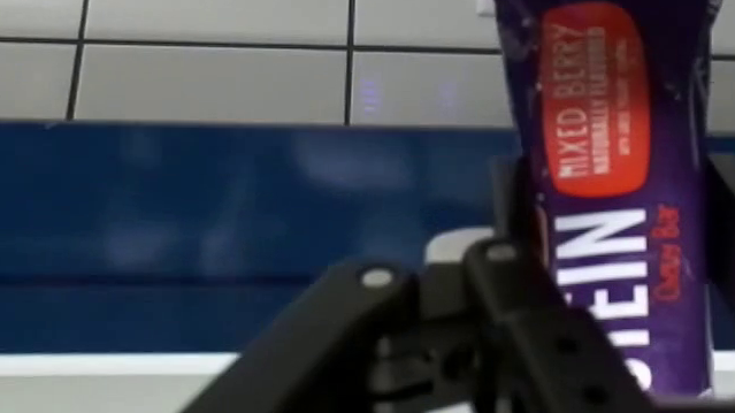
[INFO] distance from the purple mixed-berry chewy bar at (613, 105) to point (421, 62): 50 cm
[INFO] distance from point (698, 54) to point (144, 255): 19 cm
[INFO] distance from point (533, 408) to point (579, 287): 7 cm
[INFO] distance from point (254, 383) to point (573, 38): 8 cm
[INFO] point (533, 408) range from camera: 9 cm
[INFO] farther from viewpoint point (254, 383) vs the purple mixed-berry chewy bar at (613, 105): The purple mixed-berry chewy bar at (613, 105)
